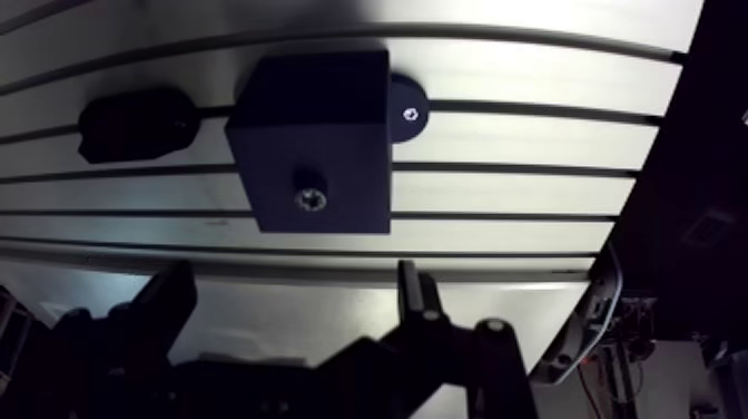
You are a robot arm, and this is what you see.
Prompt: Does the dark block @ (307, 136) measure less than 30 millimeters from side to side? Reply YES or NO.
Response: NO

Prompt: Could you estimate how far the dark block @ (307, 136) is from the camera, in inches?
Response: 7.3 inches

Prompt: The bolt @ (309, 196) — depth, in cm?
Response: 20.8 centimeters

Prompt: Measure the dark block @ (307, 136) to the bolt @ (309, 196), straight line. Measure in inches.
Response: 1.3 inches

